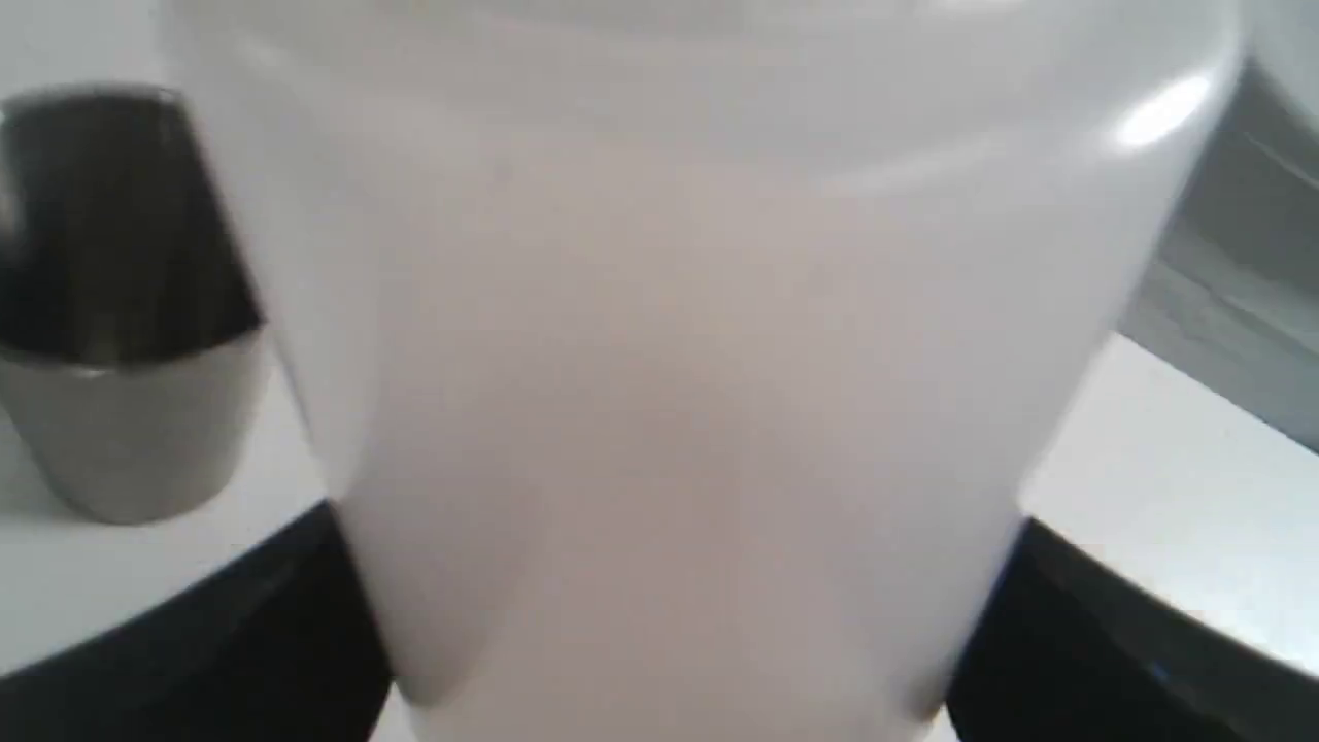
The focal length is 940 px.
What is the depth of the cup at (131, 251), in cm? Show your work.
Actual size ≈ 13.9 cm
Opposite edges: (131, 86), (131, 525)
Size in the image = 525 − 86 = 439 px
Depth = focal length × actual size / size in the image = 940 × 13.9 / 439 = 29.8 cm
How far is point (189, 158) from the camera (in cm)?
26.0
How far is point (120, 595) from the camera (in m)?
0.298
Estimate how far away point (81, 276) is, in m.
0.279
